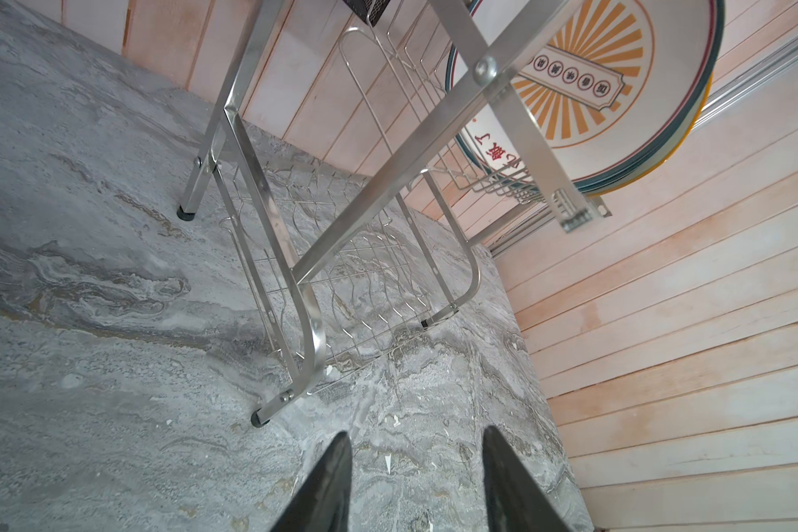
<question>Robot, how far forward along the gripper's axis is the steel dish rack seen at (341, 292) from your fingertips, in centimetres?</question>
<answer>31.6 centimetres</answer>
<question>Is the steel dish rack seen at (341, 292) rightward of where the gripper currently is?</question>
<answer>nope</answer>
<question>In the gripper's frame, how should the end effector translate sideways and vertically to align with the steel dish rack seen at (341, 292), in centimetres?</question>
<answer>left 11.3 centimetres / down 13.6 centimetres</answer>
